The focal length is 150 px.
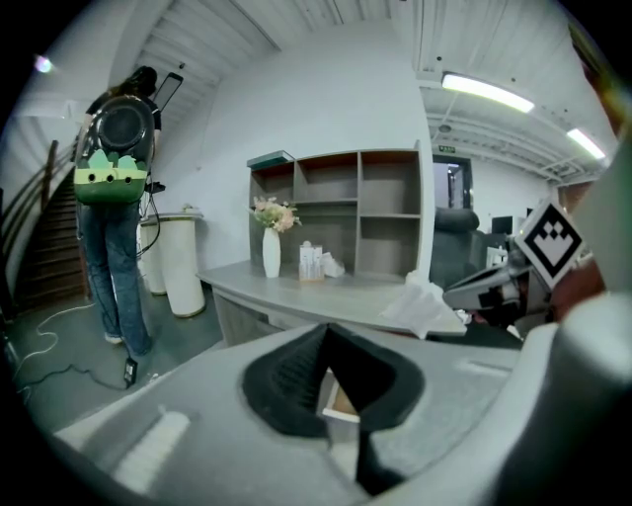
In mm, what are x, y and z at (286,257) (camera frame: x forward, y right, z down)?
(883, -204, 42)

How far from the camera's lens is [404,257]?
655 millimetres

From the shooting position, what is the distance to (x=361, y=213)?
59.0 cm

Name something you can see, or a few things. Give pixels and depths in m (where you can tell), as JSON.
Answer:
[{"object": "backpack", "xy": [115, 197]}, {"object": "crumpled paper", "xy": [424, 308], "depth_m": 0.198}]

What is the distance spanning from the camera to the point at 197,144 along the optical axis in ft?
3.711

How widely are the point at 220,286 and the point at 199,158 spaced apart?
1.506m

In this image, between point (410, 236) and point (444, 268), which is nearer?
point (410, 236)

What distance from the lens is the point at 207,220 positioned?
114.5cm

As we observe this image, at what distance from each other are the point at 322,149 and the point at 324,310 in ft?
2.592

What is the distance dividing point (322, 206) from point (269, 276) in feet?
1.413

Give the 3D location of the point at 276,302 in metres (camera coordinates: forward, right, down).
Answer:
(0.401, -0.127, 0.149)

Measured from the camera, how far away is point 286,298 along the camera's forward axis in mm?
428

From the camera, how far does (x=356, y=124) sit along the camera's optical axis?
2.084 ft

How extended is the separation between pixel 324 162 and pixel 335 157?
0.241ft

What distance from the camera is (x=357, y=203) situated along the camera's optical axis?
587mm

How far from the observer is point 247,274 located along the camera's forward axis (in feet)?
2.071

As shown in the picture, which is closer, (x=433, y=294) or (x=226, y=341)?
(x=433, y=294)

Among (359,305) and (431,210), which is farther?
(431,210)
